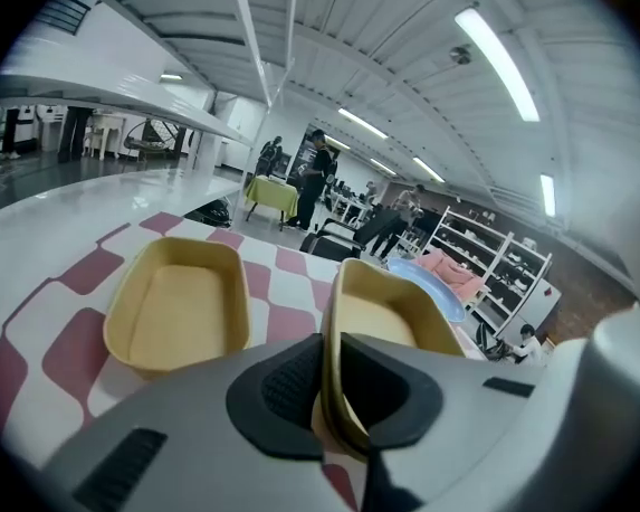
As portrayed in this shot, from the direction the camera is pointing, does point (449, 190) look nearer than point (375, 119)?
No

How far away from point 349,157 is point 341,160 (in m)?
0.28

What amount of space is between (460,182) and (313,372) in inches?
231.56

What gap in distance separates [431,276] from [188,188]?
1319 millimetres

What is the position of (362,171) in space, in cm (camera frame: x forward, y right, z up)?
(495.5, 134.4, 271.6)

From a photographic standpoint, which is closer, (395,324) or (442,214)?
(395,324)

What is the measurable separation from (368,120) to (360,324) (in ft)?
16.13

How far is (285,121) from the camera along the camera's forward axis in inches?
151.01

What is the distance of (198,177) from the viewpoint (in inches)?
46.54

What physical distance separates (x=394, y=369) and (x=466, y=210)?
552.2 centimetres

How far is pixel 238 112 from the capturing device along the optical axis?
3159mm

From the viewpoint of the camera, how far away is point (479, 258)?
303.0 cm

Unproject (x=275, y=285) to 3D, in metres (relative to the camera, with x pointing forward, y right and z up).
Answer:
(0.261, -0.071, -0.047)

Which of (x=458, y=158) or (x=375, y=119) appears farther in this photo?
(x=375, y=119)

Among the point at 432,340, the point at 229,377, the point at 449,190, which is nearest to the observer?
the point at 229,377

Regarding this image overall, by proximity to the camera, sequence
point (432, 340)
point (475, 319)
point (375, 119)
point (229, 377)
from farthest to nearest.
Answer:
point (375, 119)
point (475, 319)
point (432, 340)
point (229, 377)

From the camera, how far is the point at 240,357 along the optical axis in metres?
0.07

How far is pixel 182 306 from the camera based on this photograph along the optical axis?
0.15 meters

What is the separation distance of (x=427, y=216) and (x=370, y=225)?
13.948 feet

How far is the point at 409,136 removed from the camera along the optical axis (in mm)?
3230

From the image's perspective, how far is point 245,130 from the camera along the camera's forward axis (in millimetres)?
3467

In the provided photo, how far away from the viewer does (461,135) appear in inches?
81.47

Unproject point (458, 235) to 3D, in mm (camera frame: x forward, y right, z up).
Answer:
(3650, 3663, 544)
